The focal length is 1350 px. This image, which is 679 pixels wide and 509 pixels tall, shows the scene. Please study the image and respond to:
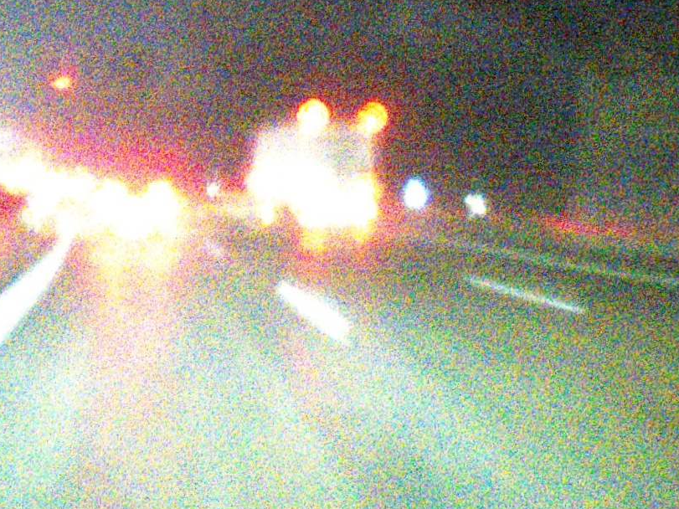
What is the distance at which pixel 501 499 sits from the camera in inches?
269

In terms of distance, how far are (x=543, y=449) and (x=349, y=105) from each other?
42.4m

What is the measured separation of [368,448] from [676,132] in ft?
96.0

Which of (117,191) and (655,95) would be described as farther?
(655,95)

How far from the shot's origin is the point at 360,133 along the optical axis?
165ft

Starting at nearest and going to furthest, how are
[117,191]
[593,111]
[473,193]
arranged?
[117,191]
[593,111]
[473,193]

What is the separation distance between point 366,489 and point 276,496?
1.58 ft

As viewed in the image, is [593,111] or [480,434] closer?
[480,434]

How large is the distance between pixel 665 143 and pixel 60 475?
32.0 meters

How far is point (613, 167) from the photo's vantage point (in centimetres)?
4062

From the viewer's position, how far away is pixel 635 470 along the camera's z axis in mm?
7809

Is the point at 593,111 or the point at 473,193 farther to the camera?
the point at 473,193

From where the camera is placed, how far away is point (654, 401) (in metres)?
10.2

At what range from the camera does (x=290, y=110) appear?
4990 cm

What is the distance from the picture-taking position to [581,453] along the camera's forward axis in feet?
26.5

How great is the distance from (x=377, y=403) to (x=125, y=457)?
2649mm

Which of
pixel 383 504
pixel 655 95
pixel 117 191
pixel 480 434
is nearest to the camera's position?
pixel 383 504

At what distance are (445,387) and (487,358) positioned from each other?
1.88 meters

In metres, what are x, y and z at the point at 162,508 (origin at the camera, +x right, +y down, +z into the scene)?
(-0.84, 1.15, 6.44)

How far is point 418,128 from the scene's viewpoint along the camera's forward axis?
5049cm

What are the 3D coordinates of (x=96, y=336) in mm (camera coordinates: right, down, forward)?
(-2527, 825, 13968)

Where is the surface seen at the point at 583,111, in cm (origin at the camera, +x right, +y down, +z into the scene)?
(756, -426, 4307)

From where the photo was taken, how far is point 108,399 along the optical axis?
9.82 meters
